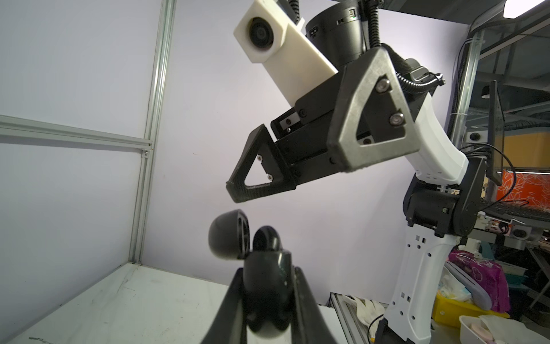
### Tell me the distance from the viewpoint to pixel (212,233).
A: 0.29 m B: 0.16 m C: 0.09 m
C

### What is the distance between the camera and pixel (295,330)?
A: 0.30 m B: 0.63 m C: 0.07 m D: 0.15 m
C

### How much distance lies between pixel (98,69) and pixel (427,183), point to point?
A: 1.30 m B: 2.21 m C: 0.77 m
C

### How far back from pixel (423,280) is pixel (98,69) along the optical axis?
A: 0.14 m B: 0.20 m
A

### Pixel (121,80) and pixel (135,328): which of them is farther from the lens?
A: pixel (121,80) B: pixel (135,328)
A

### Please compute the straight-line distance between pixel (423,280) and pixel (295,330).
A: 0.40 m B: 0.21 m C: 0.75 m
A

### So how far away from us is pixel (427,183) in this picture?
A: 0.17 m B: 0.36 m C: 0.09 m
B

